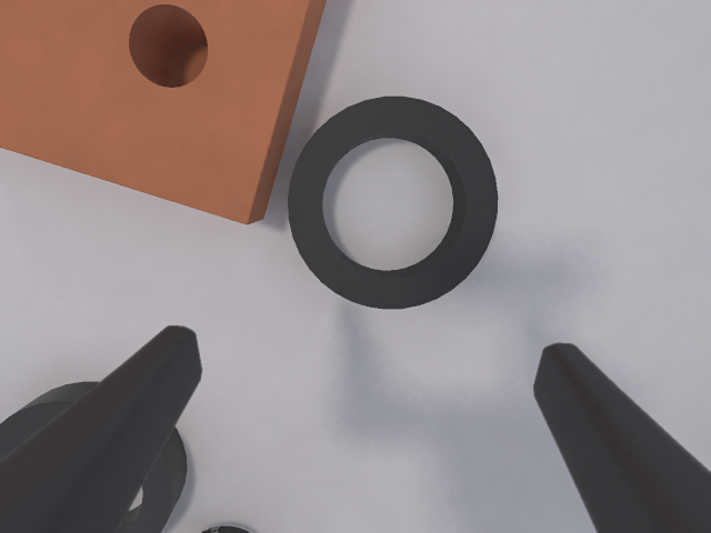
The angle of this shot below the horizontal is 80 degrees.
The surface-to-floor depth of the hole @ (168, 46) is 4.3 cm.
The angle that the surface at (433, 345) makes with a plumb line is 90 degrees.
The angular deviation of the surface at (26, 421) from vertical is 90 degrees.
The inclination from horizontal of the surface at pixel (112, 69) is 0 degrees.
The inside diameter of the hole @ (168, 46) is 3.4 cm.
